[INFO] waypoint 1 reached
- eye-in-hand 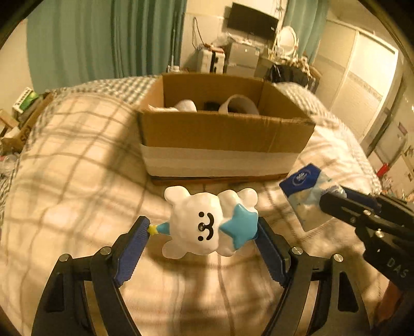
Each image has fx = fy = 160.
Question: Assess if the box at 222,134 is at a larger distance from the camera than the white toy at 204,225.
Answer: yes

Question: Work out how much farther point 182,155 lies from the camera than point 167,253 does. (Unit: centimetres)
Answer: 7.0

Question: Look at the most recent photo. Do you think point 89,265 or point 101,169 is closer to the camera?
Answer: point 89,265

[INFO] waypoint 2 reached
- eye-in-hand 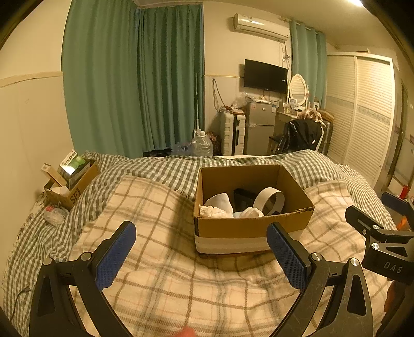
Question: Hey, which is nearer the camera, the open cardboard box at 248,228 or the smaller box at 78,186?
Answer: open cardboard box

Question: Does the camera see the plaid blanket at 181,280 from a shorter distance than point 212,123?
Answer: yes

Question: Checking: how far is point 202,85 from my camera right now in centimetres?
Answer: 197.6

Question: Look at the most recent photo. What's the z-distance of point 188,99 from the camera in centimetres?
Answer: 211.0

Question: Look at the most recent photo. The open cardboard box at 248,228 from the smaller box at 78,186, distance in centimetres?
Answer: 50.7

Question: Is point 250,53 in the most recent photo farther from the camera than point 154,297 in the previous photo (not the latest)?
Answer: yes

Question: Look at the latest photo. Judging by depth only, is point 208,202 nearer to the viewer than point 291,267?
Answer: no

